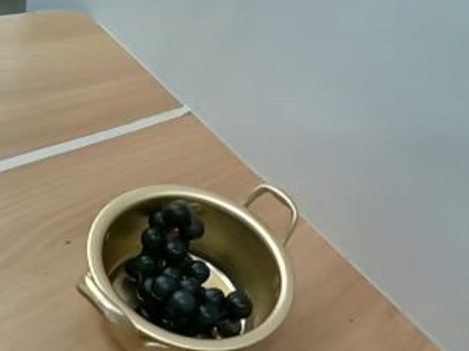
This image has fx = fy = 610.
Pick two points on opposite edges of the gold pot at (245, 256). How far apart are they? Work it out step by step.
Physical size ~ 16.5 cm
Edge pixels: (84, 277), (293, 277)
Size in pixels = 293 - 84 = 209 px
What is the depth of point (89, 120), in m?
0.64
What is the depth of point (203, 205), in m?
0.53
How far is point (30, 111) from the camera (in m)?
0.62
